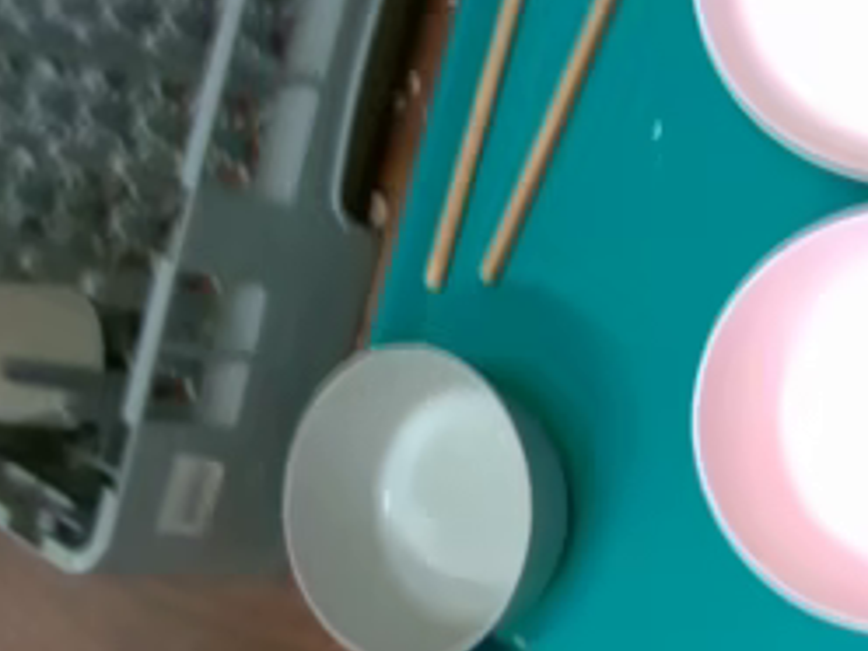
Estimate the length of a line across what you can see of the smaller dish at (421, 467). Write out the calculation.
Actual span ≈ 11.3 cm
Edge pixels: (312, 608), (512, 407)
Span in the image = √((512 − 312)² + (608 − 407)²) = 284 px
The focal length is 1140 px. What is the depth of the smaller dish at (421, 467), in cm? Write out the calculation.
Depth = focal length × actual span / span in the image = 1140 × 11.3 / 284 = 45.4 cm
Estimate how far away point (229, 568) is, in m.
0.50
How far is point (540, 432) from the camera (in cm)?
41.8
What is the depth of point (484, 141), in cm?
46.9
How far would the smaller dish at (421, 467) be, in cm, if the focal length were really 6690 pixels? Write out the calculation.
Depth = focal length × actual span / span in the image = 6690 × 11.3 / 284 = 266.2 cm
